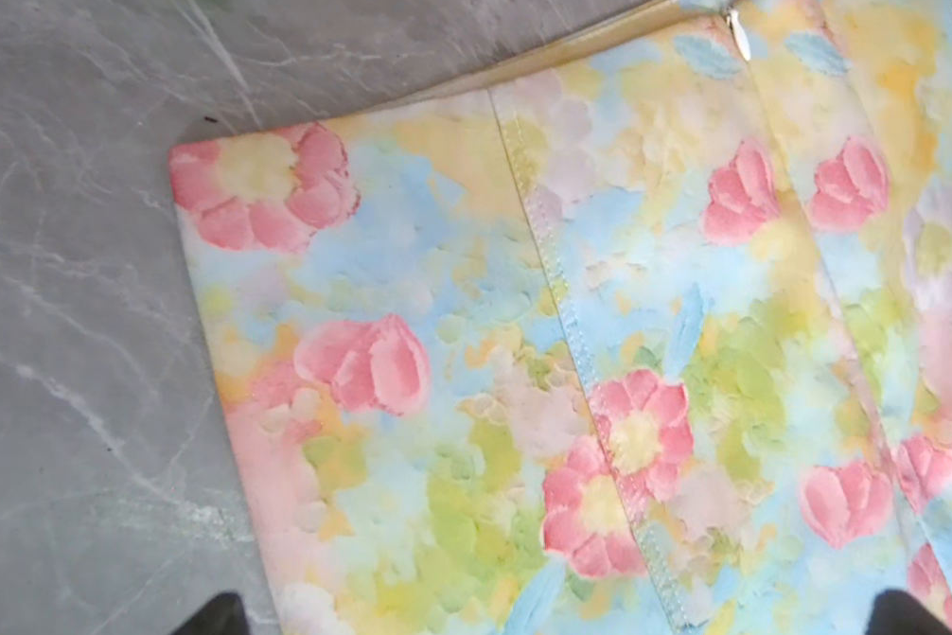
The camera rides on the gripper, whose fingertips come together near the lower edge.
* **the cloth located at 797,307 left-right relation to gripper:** Right.
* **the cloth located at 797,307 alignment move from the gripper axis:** Right: 8.6cm, down: 3.2cm.
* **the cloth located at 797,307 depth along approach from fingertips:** 14.4cm.
